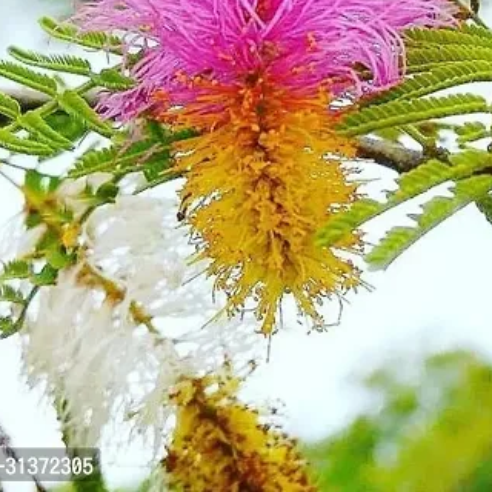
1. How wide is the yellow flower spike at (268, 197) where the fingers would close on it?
1.7 centimeters
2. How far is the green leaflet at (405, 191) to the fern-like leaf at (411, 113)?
2.4 centimeters
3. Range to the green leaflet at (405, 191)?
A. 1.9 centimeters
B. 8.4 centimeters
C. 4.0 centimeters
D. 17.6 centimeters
D
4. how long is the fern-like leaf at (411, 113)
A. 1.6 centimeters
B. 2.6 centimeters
A
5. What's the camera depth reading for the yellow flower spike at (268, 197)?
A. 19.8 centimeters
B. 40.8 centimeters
A
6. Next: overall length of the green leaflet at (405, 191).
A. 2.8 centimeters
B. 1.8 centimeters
B
